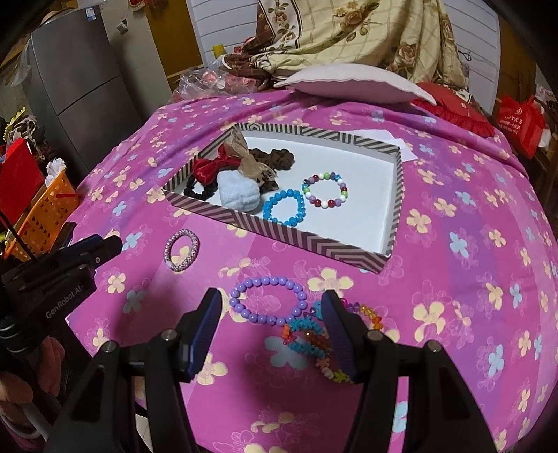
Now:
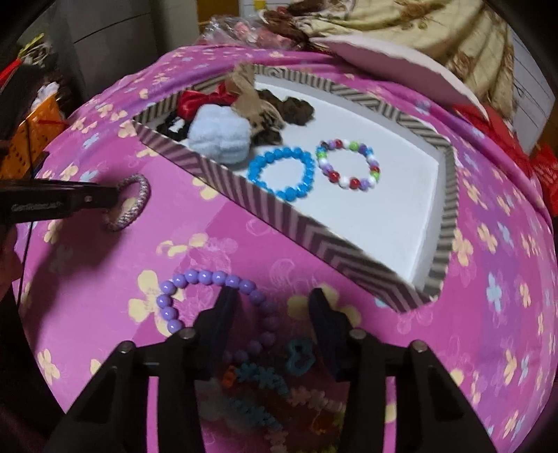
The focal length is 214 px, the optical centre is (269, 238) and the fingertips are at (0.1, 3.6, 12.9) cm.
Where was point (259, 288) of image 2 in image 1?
[289, 279]
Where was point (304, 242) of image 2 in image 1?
[308, 247]
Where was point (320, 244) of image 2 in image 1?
[317, 245]
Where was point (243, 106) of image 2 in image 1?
[246, 169]
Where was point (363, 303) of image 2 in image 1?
[352, 274]
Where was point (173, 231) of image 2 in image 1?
[226, 261]
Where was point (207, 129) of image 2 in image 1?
[233, 192]
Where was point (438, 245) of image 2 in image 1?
[392, 225]
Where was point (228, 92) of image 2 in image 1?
[228, 155]
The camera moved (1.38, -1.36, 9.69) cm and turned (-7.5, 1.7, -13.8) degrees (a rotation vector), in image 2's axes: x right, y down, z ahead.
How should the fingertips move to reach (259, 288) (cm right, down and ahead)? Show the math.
In image 1: (289, 279)
Lens distortion: small
Corrected for the turn = (289, 279) rotated by (7.5, -1.7, 13.8) degrees = (276, 253)
Shift in y = 253 - 288 = -35 px
Pixels from centre = 253 - 238 = 15 px
Depth = (focal length * move down - pixels from centre * move ahead) / shift = (214 * (-1.36) - 15 * 9.69) / (-35) = (-291.04 - 145.35) / (-35) = -436.39 / (-35) = 12.5 cm
Right of the camera = (x - centre x) * depth / focal length = (259 - 269) * 12.5 / 214 = -0.6 cm
Down from the camera = (y - centre y) * depth / focal length = (288 - 238) * 12.5 / 214 = 2.9 cm
Offset = (right, down, depth) - fingertips = (-0.6, 2.9, 12.5) - (0.1, 3.6, 12.9) = (-0.7, -0.7, -0.4) cm
Is that point where the fingertips would close? yes
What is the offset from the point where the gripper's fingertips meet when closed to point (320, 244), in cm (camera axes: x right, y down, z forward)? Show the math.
In image 1: (317, 245)
Lens distortion: small
Corrected for the turn = (317, 245) rotated by (7.5, -1.7, 13.8) degrees = (311, 228)
Shift in y = 228 - 244 = -16 px
Pixels from centre = 228 - 238 = -10 px
Depth = (focal length * move down - pixels from centre * move ahead) / shift = (214 * (-1.36) - (-10) * 9.69) / (-16) = (-291.04 - (-96.9)) / (-16) = -194.14 / (-16) = 12.1 cm
Right of the camera = (x - centre x) * depth / focal length = (320 - 269) * 12.1 / 214 = 2.9 cm
Down from the camera = (y - centre y) * depth / focal length = (244 - 238) * 12.1 / 214 = 0.3 cm
Offset = (right, down, depth) - fingertips = (2.9, 0.3, 12.1) - (0.1, 3.6, 12.9) = (2.8, -3.3, -0.8) cm
Is that point where the fingertips would close? no
